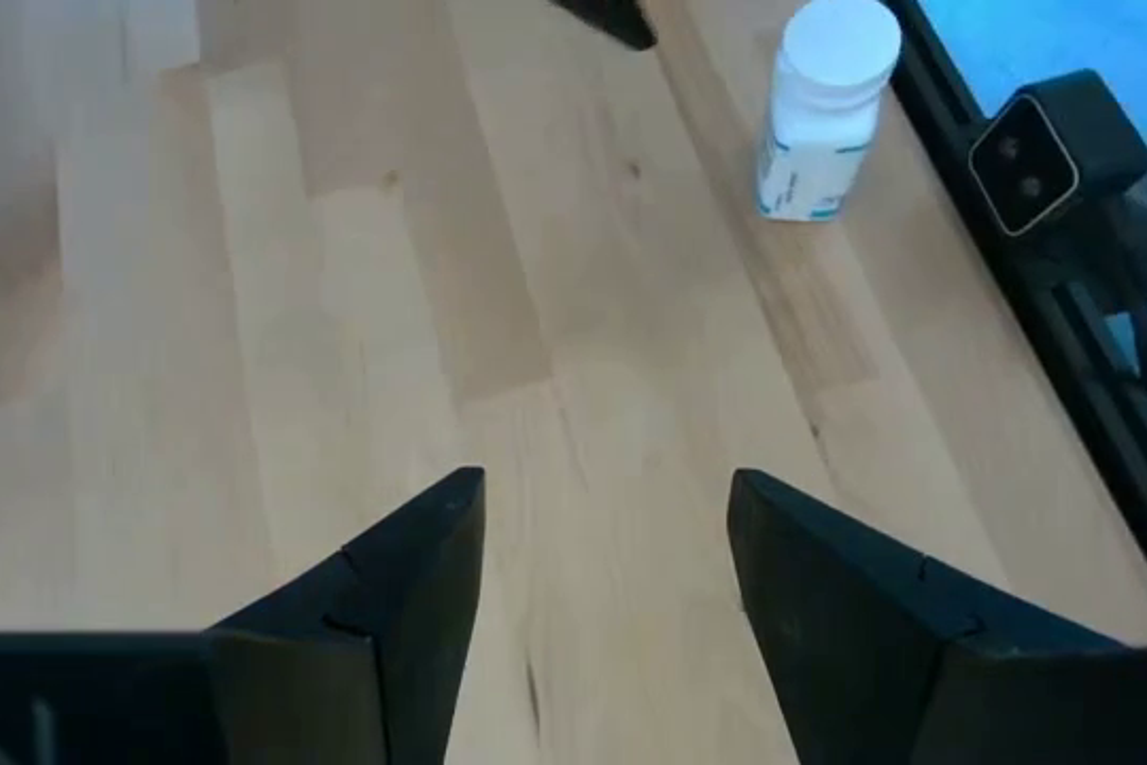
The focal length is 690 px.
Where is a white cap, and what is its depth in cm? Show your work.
Location: (844, 39)
Edge pixels: (780, 53), (899, 53)
Span in the image = 899 - 780 = 119 px
True span ≈ 3.9 cm
Distance from the camera = focal length × true span / span in the image = 690 × 3.9 / 119 = 22.6 cm
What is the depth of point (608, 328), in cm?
30.4
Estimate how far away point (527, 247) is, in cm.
32.0
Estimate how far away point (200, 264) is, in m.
0.343
